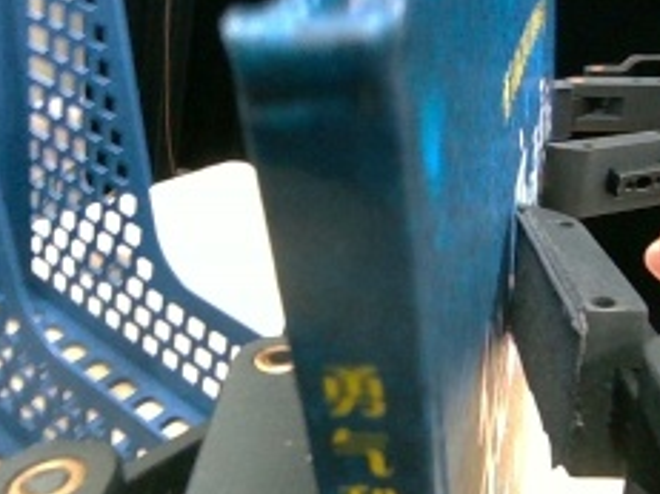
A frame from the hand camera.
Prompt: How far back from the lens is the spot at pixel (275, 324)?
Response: About 50.2 cm.

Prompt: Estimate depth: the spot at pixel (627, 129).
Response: 27.0 cm, roughly.

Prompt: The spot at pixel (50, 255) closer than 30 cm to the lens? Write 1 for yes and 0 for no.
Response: 0

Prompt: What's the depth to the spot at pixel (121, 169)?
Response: It's 38.1 cm away.

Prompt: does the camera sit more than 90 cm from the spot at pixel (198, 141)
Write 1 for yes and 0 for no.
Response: 1

